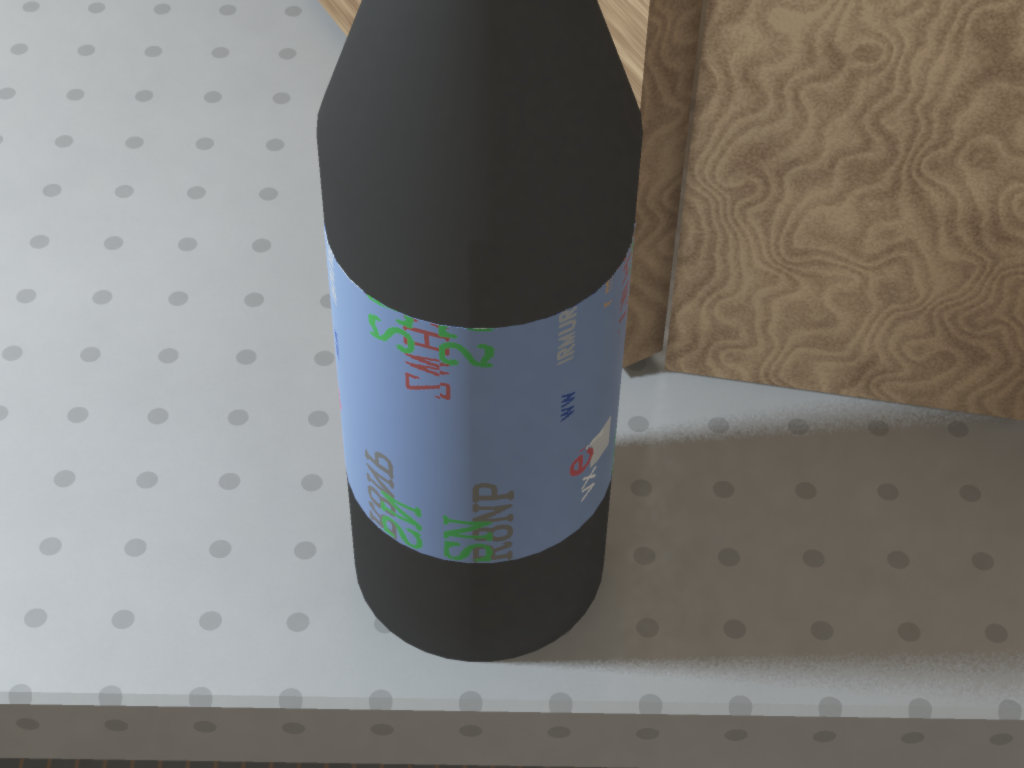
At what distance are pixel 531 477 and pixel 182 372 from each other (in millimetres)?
140

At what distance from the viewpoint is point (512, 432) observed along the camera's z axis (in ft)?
1.193

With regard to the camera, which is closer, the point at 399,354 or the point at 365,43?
the point at 365,43

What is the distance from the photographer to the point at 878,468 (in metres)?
0.465

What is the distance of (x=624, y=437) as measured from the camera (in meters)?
0.470

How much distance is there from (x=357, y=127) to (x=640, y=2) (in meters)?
0.096

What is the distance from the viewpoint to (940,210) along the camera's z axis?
426 mm

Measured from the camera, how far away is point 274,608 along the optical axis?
0.436m

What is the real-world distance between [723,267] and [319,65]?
0.557 ft

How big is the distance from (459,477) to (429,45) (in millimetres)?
101

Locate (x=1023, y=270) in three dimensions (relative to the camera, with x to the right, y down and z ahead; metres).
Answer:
(0.120, -0.027, 0.435)

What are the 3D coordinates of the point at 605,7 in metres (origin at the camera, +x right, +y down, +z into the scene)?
(0.021, -0.083, 0.407)

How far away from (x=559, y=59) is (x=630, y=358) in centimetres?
17.7

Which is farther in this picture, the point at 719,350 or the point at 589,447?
the point at 719,350

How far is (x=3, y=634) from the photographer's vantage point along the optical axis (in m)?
0.430

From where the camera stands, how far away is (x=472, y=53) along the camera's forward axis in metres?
0.305

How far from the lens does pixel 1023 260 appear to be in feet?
1.420

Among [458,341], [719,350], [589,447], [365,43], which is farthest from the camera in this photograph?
[719,350]

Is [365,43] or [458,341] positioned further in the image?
[458,341]

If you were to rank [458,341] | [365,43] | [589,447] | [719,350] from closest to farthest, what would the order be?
[365,43] → [458,341] → [589,447] → [719,350]

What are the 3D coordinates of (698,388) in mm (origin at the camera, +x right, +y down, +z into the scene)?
(48, 1, 481)

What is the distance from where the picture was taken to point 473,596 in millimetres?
406

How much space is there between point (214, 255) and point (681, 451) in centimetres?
14.1
